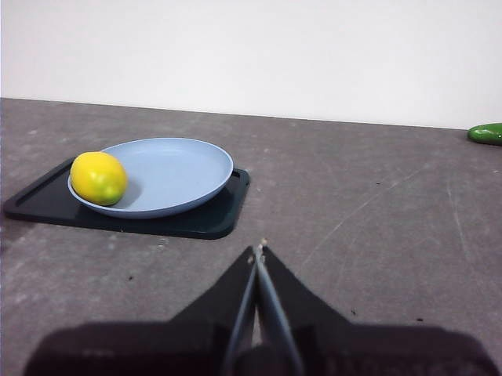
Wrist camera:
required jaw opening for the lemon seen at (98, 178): 6cm.
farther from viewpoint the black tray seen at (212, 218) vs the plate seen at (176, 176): The plate.
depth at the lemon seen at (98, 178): 39cm.
